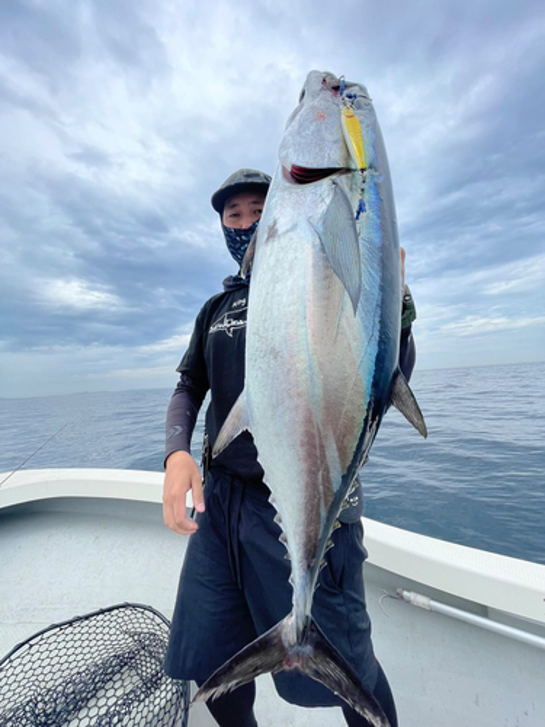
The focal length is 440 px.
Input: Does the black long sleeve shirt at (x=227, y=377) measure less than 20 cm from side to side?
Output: no
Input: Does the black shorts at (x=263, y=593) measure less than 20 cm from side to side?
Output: no
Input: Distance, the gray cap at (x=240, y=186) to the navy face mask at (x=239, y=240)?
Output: Just about 14.1 cm.
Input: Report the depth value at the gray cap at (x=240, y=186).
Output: It's roughly 119.1 cm from the lens.
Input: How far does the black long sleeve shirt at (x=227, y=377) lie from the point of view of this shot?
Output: About 111.3 cm.
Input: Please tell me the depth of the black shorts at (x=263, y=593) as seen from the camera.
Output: The black shorts at (x=263, y=593) sits about 99.9 cm away.
